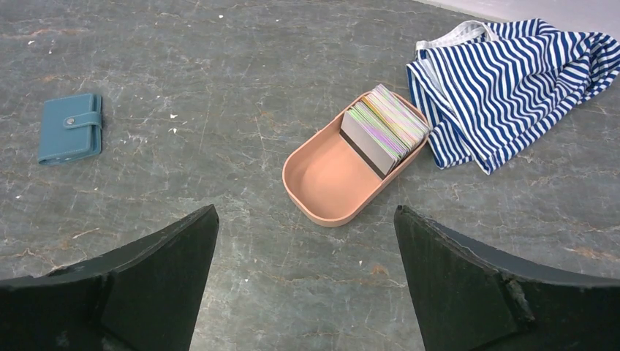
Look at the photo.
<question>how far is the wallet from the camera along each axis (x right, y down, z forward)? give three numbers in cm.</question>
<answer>[-32.8, -4.9, 43.0]</answer>
